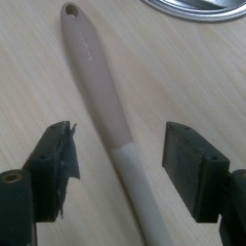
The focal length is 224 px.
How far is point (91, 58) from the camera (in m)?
0.17
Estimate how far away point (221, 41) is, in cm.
18.5
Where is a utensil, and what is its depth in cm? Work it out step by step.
Position in the image: (101, 96)
Edge pixels: (98, 131), (127, 121)
Size in pixels = sqrt((127 - 98)^2 + (131 - 121)^2) = 31 px
Physical size ≈ 2.1 cm
Distance from the camera = focal length * physical size / size in pixels = 224 * 2.1 / 31 = 15.2 cm
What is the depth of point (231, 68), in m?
0.18
